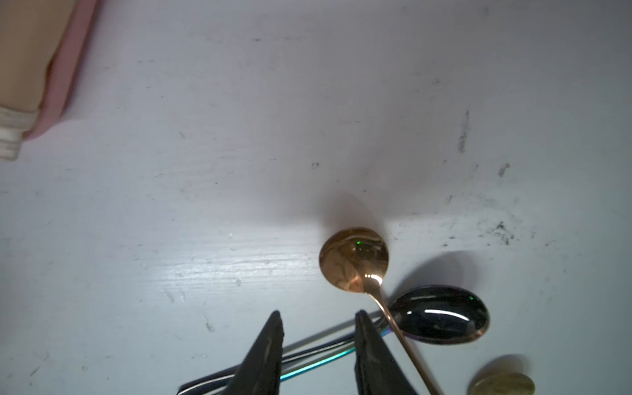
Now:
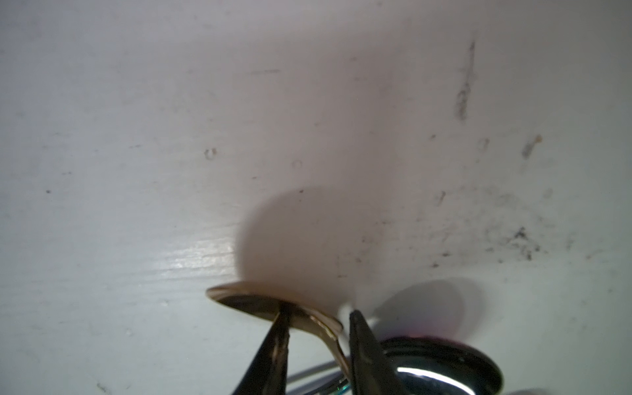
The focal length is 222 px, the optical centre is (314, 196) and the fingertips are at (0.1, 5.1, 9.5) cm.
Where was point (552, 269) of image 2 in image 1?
[523, 252]
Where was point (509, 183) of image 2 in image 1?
[491, 191]
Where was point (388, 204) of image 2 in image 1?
[417, 202]
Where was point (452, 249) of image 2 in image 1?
[456, 234]
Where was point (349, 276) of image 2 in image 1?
[389, 250]
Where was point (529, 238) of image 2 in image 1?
[506, 229]
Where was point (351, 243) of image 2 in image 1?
[392, 226]
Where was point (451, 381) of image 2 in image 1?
[456, 315]
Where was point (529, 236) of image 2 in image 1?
[506, 228]
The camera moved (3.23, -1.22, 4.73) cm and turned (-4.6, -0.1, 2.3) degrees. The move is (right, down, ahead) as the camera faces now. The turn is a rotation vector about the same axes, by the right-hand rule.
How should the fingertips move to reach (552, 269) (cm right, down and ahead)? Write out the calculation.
Match in image 1: (523, 252)
Lens distortion: small
Corrected for the turn = (523, 252) rotated by (4.6, 0.1, -2.3) degrees = (522, 225)
Parallax in y = 225 − 269 = -44 px
Pixels from centre = 225 − 196 = 29 px
Depth = (focal length × move down − pixels from centre × move ahead) / parallax = (222 × (-1.22) − 29 × 4.73) / (-44) = (-270.84 − 137.17) / (-44) = -408.01 / (-44) = 9.3 cm
Right of the camera ≈ 10.0 cm
Down from the camera ≈ 2.9 cm
Offset = (right, down, depth) − fingertips = (10.0, 2.9, 9.3) − (0.1, 5.1, 9.5) = (9.9, -2.2, -0.2) cm
Between the fingers? no
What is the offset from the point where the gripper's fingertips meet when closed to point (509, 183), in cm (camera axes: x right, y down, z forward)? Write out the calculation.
Match in image 1: (491, 191)
Lens distortion: small
Corrected for the turn = (491, 191) rotated by (4.6, 0.1, -2.3) degrees = (492, 166)
Parallax in x = 492 − 509 = -17 px
Pixels from centre = 492 − 314 = 178 px
Depth = (focal length × move right − pixels from centre × move ahead) / parallax = (222 × 3.23 − 178 × 4.73) / (-17) = (717.06 − 841.94) / (-17) = -124.88 / (-17) = 7.3 cm
Right of the camera = (x − centre x) × depth / focal length = (509 − 314) × 7.3 / 222 = 6.4 cm
Down from the camera = (y − centre y) × depth / focal length = (183 − 196) × 7.3 / 222 = -0.4 cm
Offset = (right, down, depth) − fingertips = (6.4, -0.4, 7.3) − (0.1, 5.1, 9.5) = (6.3, -5.5, -2.2) cm
Between the fingers? no
